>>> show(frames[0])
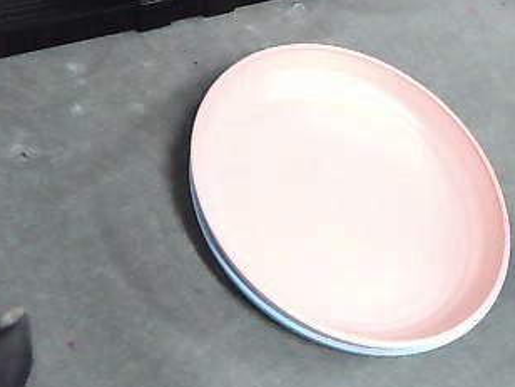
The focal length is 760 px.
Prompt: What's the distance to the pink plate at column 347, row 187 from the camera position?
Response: 46.6 cm

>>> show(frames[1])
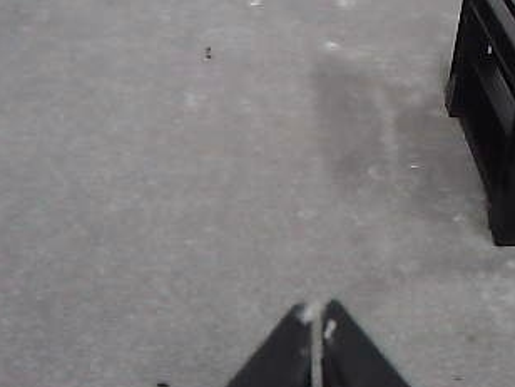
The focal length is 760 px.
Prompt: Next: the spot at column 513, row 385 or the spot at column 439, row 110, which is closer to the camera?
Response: the spot at column 513, row 385

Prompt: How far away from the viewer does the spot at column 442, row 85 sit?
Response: 43.1 cm

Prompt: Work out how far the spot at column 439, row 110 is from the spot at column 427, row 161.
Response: 5.4 cm

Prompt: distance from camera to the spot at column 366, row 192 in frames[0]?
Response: 46.8 cm

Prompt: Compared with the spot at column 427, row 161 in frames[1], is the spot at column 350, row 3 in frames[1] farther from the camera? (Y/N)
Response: Y

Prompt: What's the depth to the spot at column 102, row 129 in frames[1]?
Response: 39.0 cm

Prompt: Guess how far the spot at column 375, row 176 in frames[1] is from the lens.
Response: 35.7 cm

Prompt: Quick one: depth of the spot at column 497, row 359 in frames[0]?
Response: 43.9 cm

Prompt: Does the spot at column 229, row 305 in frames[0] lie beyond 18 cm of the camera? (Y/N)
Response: Y

